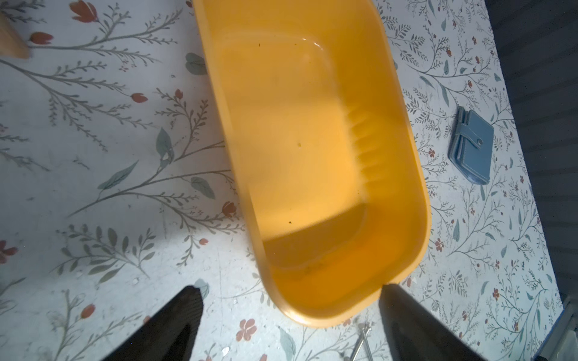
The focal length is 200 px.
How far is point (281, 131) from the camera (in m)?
0.20
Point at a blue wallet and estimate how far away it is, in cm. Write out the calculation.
Location: (472, 140)
Endpoints: (467, 179), (474, 111)
Size in the image = √((474 - 467)² + (179 - 111)²) = 68 px
Real size ≈ 11.0 cm
Distance = focal length × real size / size in the image = 200 × 11.0 / 68 = 32.4 cm
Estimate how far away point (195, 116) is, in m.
0.17
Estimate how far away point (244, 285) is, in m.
0.17
